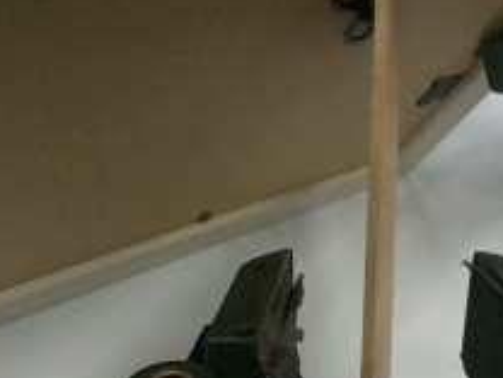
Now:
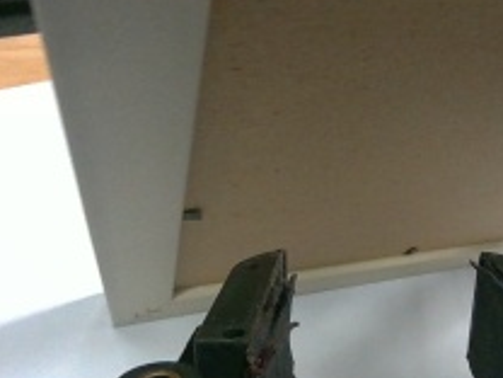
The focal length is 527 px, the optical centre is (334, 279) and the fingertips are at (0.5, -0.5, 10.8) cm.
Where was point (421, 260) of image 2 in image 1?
[222, 224]
